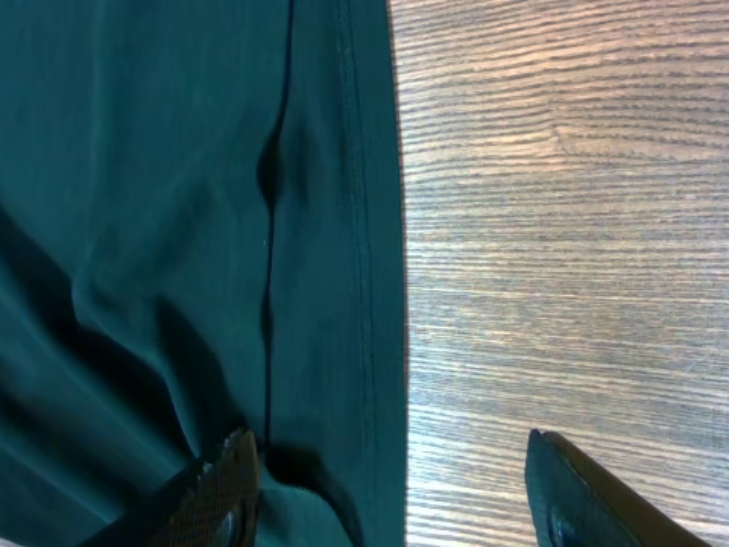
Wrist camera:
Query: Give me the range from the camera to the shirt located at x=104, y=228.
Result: 24.5 cm
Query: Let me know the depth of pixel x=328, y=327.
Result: 20.3 cm
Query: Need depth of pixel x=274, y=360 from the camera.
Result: 21.6 cm
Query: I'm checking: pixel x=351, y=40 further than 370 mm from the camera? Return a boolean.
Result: false
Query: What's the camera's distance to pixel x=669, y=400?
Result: 15.3 cm
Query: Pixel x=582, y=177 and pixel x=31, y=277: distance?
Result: 27.7 cm
